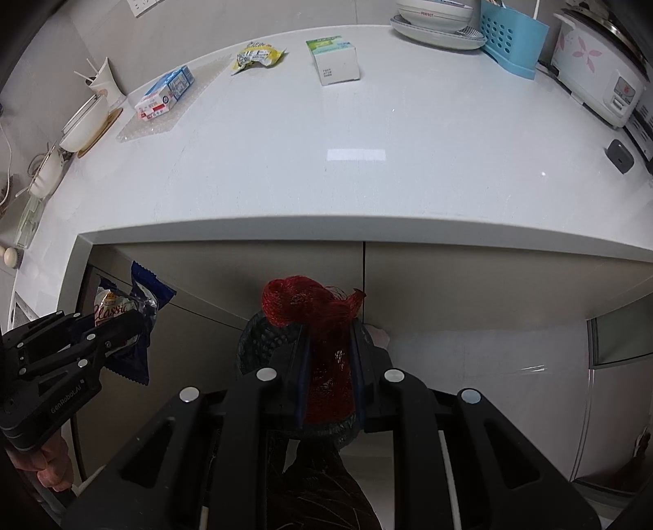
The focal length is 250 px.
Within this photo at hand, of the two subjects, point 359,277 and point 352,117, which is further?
point 359,277

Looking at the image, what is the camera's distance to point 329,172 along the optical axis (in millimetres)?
189

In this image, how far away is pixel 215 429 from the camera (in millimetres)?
61

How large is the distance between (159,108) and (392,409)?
1.531 ft

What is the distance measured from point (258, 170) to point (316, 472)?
0.516m

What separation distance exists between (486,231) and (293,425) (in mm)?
183

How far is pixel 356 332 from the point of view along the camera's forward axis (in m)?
0.100

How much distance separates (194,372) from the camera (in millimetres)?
576

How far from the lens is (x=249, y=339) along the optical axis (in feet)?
1.557

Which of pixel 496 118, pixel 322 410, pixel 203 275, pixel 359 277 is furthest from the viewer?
pixel 203 275

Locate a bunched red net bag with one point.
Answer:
(322, 321)

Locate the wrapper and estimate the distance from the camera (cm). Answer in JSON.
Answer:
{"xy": [138, 301], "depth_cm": 14.3}

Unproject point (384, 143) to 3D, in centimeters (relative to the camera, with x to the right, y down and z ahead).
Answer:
(4.5, -10.6, 19.6)

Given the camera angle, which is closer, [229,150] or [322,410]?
[322,410]

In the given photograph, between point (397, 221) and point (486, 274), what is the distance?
20.3 cm

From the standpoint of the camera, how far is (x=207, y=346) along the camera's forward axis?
2.111ft

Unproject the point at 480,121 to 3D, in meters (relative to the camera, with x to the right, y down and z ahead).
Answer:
(0.158, -0.154, 0.201)

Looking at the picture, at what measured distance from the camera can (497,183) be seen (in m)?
0.170

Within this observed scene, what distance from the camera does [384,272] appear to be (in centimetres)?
32.1
